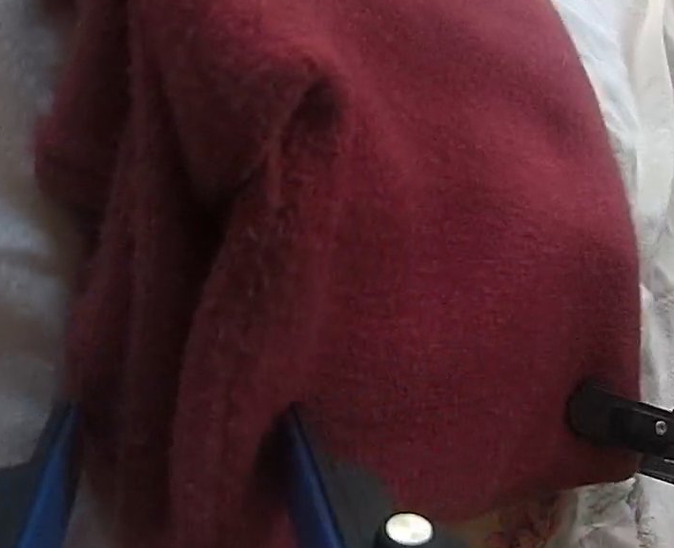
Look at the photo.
Of the spot at pixel [663, 294] and the spot at pixel [483, 163], the more distant from the viewpoint is the spot at pixel [663, 294].
Of the two, the spot at pixel [274, 182] and the spot at pixel [614, 132], the one nearest the camera is the spot at pixel [274, 182].
The depth of the spot at pixel [283, 453] is 113 mm.
From the lens, the spot at pixel [303, 253] is about 116 mm away.
The range from the camera to the spot at pixel [179, 403] is 107 mm.
Between the spot at pixel [179, 403] and the spot at pixel [663, 294], the distance is 402 mm.
